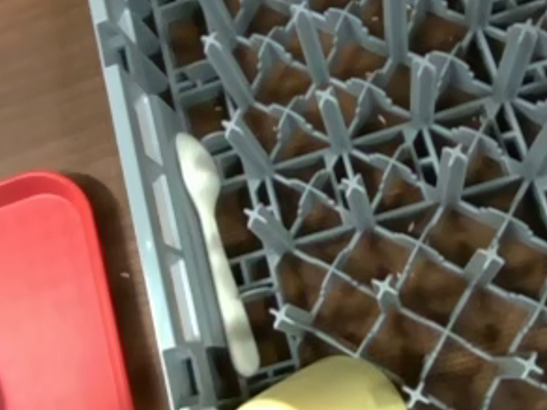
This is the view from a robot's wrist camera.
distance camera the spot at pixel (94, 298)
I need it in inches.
16.5 in, roughly.
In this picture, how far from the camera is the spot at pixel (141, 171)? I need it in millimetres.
Looks like 325 mm.
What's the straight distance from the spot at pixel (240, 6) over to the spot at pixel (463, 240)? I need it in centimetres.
Roughly 22.5 cm in a straight line.
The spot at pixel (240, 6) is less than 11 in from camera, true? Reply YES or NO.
NO
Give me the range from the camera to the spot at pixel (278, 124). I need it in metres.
Its depth is about 0.409 m.
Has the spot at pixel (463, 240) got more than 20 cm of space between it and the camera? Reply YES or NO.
YES
